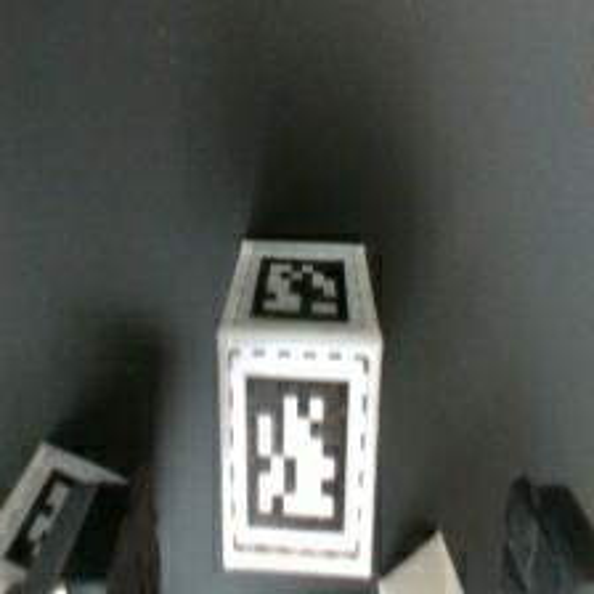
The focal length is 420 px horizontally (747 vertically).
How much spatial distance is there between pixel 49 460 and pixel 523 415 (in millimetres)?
130

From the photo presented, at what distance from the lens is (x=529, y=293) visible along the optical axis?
10.6 centimetres

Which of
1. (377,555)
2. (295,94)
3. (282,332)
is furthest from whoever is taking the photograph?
(377,555)

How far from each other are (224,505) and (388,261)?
0.052m

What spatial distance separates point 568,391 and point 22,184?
0.144m

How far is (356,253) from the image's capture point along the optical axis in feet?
0.330

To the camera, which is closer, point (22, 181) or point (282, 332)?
point (282, 332)

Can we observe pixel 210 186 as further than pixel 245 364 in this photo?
Yes

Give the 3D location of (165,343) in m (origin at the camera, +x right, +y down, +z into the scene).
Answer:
(-0.036, 0.008, 0.112)

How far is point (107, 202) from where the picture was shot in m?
0.105

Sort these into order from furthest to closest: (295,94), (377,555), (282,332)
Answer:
(377,555)
(295,94)
(282,332)

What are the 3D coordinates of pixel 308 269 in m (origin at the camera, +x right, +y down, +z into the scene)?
(0.002, -0.003, 0.095)

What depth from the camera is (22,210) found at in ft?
0.348

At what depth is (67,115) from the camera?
10.1 cm

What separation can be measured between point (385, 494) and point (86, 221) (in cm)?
9.0

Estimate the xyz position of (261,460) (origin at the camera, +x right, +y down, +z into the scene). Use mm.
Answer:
(-8, 19, 83)

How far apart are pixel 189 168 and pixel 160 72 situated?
0.014 m

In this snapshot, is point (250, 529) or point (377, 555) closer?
point (250, 529)

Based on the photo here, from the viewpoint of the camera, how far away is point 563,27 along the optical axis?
94 mm

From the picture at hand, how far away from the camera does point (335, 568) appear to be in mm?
87

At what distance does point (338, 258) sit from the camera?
99 mm

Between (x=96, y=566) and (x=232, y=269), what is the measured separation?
0.165ft

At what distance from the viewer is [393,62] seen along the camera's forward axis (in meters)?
0.096
